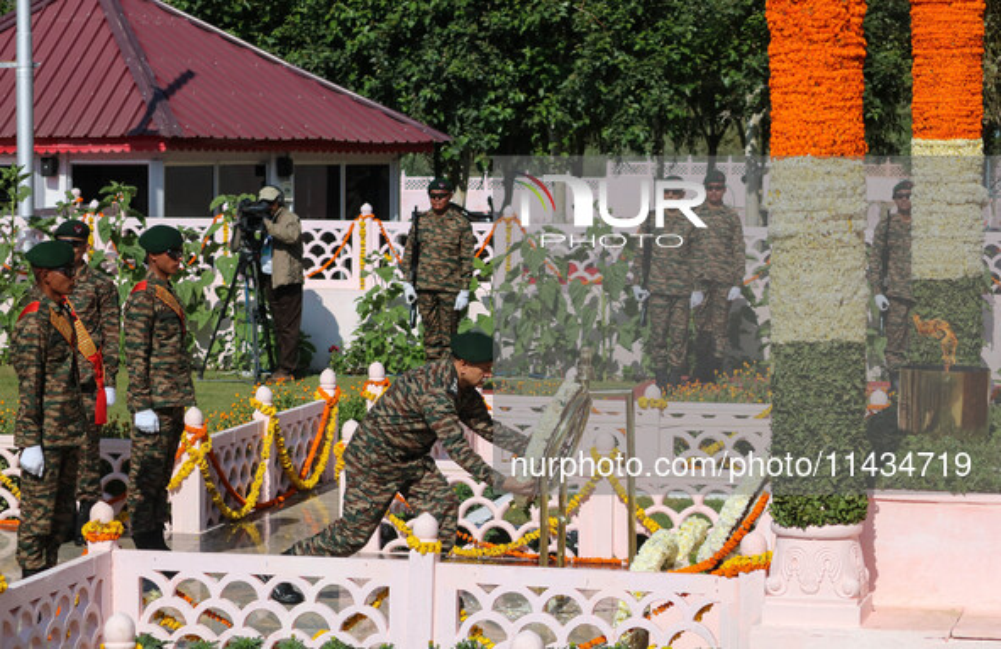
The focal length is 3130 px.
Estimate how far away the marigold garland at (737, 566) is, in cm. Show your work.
Endpoints: (711, 571), (771, 560)
Actual size ≈ 26.6 cm
Size in pixels = √((771 - 711)² + (571 - 560)²) = 61 px
Distance = focal length · actual size / size in pixels = 3130 · 26.6 / 61 = 1364.9 cm
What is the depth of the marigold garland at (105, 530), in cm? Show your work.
Endpoints: (81, 531), (124, 530)
Actual size ≈ 18.9 cm
Size in pixels = √((124 - 81)² + (531 - 530)²) = 43 px
Distance = focal length · actual size / size in pixels = 3130 · 18.9 / 43 = 1375.7 cm
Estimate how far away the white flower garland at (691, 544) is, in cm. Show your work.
Endpoints: (703, 517), (674, 569)
Actual size ≈ 30.8 cm
Size in pixels = √((703 - 674)² + (569 - 517)²) = 60 px
Distance = focal length · actual size / size in pixels = 3130 · 30.8 / 60 = 1606.7 cm
